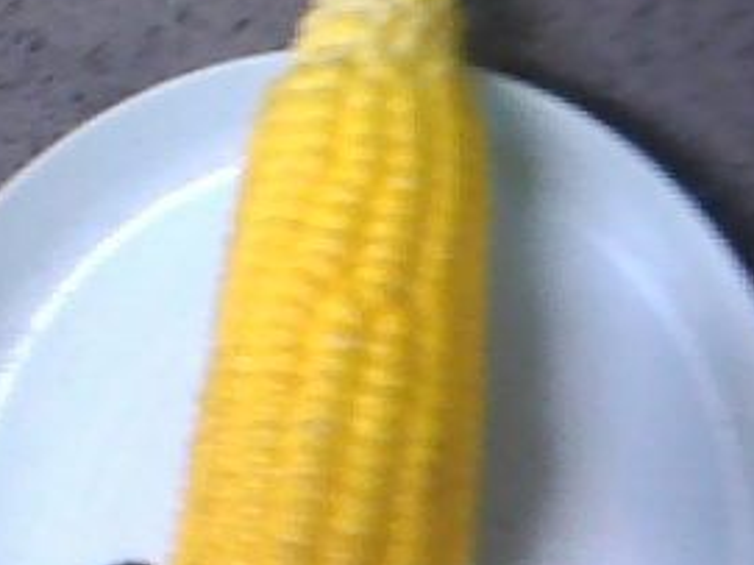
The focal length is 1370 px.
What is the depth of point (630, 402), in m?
0.23
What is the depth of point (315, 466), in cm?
19.8
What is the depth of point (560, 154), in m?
0.23
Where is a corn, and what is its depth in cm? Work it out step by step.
Position in the image: (329, 505)
Endpoints: (197, 424), (477, 448)
Span in the image = √((477 - 197)² + (448 - 424)²) = 281 px
Physical span ≈ 4.3 cm
Distance from the camera = focal length · physical span / span in the image = 1370 · 4.3 / 281 = 21.0 cm
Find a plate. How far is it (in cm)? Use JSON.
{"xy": [15, 457], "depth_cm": 26.7}
